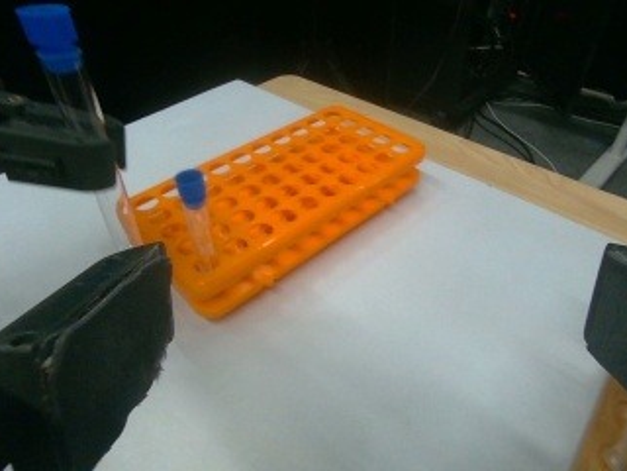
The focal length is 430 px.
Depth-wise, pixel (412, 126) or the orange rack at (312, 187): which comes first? the orange rack at (312, 187)
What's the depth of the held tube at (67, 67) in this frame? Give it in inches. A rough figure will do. 6 inches
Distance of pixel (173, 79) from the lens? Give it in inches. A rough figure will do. 47 inches
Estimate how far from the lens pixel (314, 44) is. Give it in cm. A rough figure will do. 157 centimetres
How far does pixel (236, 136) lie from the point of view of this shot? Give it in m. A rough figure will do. 0.50 metres
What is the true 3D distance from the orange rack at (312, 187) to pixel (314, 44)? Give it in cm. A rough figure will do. 139 centimetres
